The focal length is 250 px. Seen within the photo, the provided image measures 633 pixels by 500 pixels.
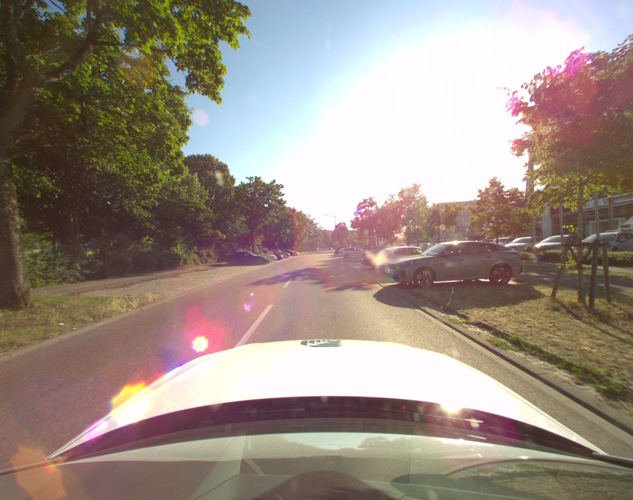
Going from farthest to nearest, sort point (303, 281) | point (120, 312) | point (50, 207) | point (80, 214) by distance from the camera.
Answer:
point (50, 207), point (80, 214), point (303, 281), point (120, 312)

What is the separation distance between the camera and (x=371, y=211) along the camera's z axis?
2503cm

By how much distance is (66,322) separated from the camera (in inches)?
229

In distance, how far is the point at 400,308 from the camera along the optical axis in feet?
20.4

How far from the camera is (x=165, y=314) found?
21.1ft

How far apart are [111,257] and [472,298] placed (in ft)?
60.8

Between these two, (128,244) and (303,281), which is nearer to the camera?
(303,281)

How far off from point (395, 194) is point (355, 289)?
75.6 ft

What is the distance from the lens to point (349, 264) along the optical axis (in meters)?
21.4

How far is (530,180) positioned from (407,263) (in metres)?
4.36

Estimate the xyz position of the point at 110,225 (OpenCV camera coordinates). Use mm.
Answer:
(-18636, -2209, 22665)

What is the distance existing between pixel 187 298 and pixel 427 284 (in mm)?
8083

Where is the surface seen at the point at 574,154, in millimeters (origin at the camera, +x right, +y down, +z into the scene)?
(5366, -1969, 5130)

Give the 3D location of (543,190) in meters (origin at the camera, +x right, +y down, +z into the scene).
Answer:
(4.70, -1.21, 5.11)

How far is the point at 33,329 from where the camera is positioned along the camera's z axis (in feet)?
17.3

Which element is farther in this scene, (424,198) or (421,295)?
(424,198)

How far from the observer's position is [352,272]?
1546 centimetres

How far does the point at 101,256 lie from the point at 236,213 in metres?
18.0

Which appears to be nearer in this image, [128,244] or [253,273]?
[253,273]

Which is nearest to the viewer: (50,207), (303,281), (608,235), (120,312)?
(120,312)

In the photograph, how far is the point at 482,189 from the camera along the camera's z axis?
21.6 metres

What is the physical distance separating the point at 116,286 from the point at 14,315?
19.3ft

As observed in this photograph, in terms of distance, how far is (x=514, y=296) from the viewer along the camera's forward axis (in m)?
6.52
